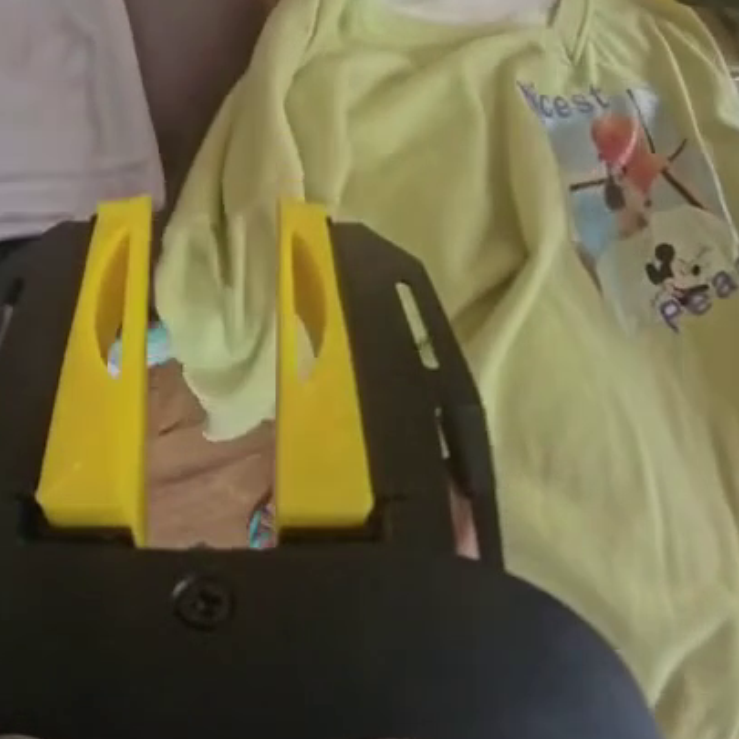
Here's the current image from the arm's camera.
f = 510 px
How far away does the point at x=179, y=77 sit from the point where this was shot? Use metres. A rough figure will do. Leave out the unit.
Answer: 0.25
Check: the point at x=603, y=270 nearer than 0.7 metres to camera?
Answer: yes
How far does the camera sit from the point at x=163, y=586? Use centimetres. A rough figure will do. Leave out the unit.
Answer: 5
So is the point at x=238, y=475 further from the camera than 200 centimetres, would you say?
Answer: no
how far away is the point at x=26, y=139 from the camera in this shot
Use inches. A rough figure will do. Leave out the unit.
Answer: 8
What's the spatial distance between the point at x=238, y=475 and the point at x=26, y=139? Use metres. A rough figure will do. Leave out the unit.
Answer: 0.71
